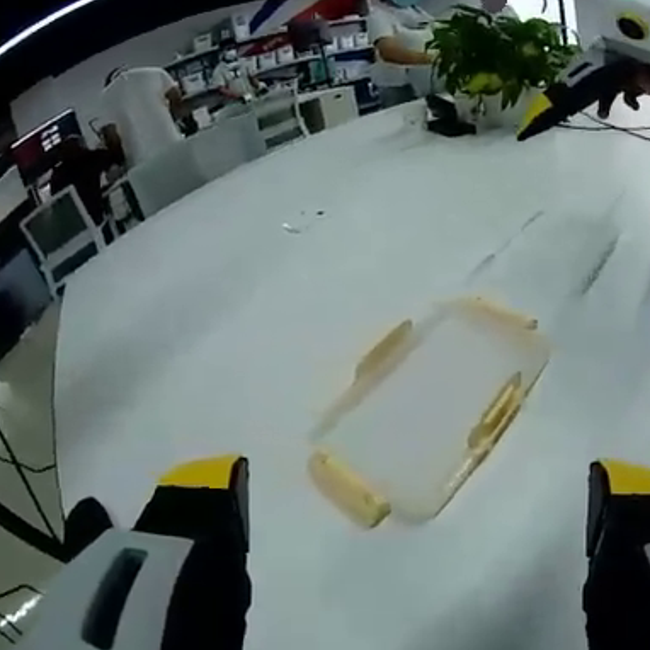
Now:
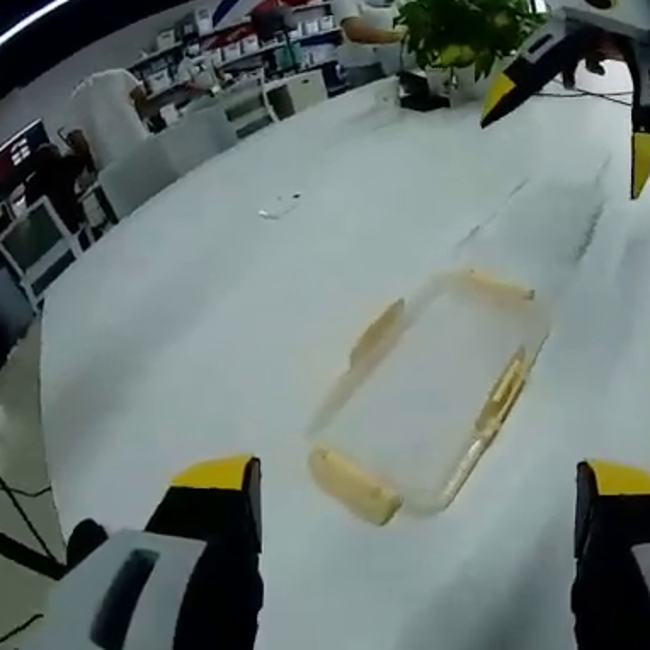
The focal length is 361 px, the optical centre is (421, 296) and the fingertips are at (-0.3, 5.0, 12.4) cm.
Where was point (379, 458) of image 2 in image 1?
[378, 467]
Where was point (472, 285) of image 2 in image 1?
[478, 311]
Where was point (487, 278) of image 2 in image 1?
[493, 306]
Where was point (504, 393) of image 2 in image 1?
[497, 417]
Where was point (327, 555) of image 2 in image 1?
[317, 554]
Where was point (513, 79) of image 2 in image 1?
[550, 99]
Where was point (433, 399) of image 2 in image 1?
[431, 416]
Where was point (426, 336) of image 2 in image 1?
[431, 356]
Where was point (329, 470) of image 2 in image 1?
[327, 475]
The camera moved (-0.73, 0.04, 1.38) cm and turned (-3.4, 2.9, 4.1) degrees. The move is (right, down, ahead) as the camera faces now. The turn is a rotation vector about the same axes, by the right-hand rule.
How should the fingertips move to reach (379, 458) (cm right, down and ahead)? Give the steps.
In image 1: (378, 467)
Lens distortion: too large to triangulate
Estimated depth ≈ 20.5 cm
Right of the camera ≈ -2.5 cm
Down from the camera ≈ 9.9 cm
Offset = (right, down, depth) - fingertips = (-2.5, 9.9, 20.5) - (-0.3, 5.0, 12.4) = (-2.2, 4.9, 8.1) cm
Between the fingers? no
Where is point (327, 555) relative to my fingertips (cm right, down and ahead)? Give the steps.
In image 1: (317, 554)
Lens distortion: too large to triangulate
Estimated depth ≈ 16.2 cm
Right of the camera ≈ -5.4 cm
Down from the camera ≈ 14.8 cm
Offset = (right, down, depth) - fingertips = (-5.4, 14.8, 16.2) - (-0.3, 5.0, 12.4) = (-5.1, 9.8, 3.8) cm
Between the fingers? no
